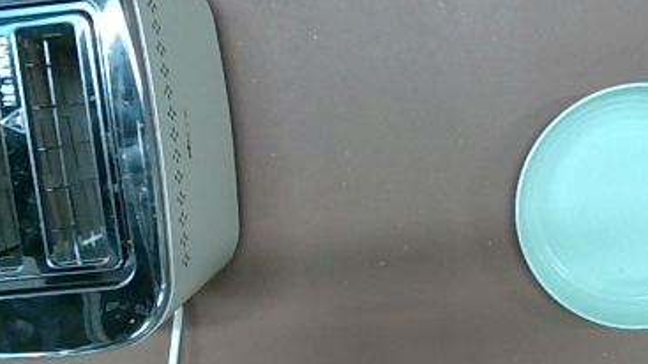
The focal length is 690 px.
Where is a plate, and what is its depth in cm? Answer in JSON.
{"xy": [643, 188], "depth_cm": 55.9}
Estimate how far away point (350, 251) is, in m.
0.576
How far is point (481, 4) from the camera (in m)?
0.551
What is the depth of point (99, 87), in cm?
38.3
